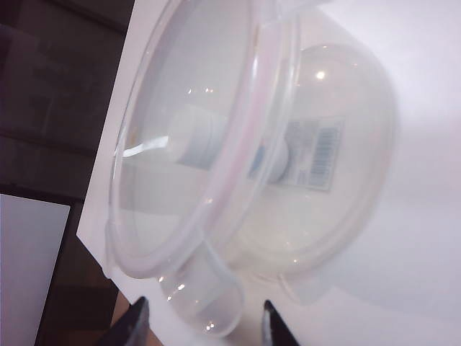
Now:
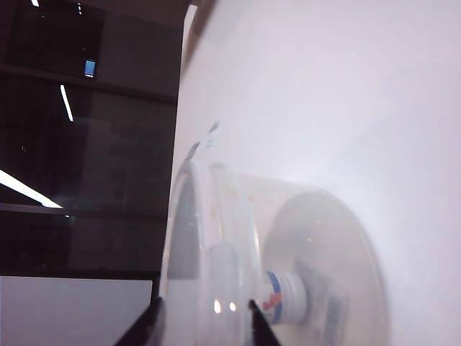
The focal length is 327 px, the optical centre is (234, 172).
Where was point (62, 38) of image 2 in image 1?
out of view
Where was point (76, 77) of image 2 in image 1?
out of view
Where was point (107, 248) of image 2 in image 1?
[19, 172]
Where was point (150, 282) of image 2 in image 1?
[68, 207]
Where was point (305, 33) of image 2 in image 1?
out of view
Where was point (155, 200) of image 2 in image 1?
[81, 131]
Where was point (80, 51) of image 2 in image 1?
out of view
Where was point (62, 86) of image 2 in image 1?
out of view
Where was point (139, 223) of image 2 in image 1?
[60, 152]
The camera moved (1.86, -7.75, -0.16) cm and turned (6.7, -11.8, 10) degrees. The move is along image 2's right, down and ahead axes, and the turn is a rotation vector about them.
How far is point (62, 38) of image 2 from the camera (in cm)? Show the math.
Same point in image 1: out of view, so can't triangulate
Depth by eye: about 265.6 cm
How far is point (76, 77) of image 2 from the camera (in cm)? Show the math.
Same point in image 1: out of view, so can't triangulate
Depth by eye: about 261.8 cm
